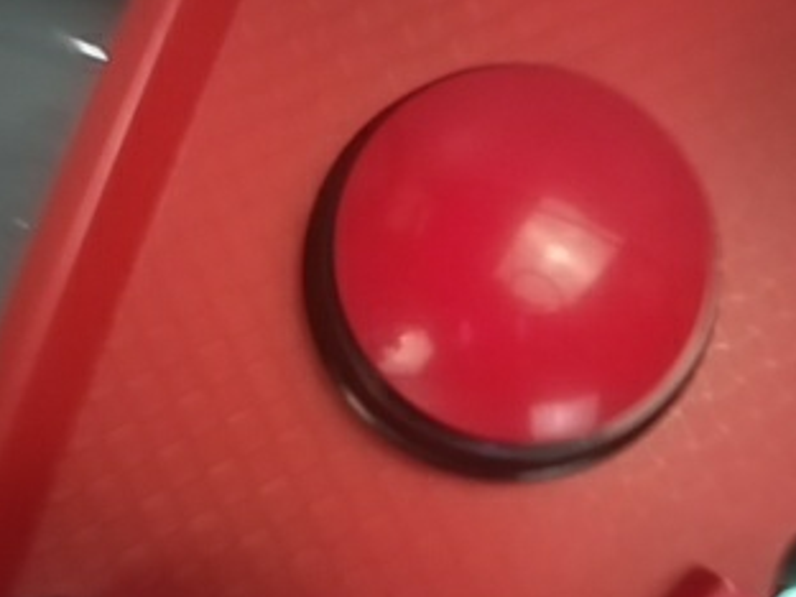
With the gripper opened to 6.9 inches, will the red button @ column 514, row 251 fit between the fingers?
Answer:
yes
